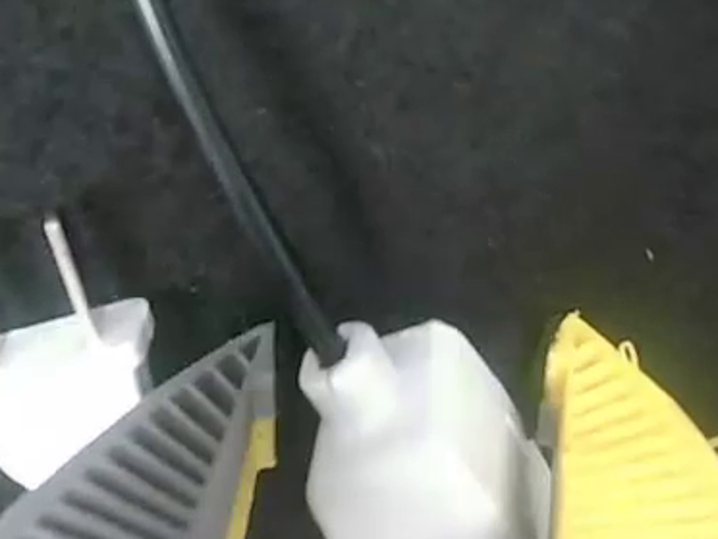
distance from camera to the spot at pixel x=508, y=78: 10 centimeters.
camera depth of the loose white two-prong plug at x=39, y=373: 10 centimeters.
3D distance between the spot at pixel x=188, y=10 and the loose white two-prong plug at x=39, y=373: 5 centimeters.
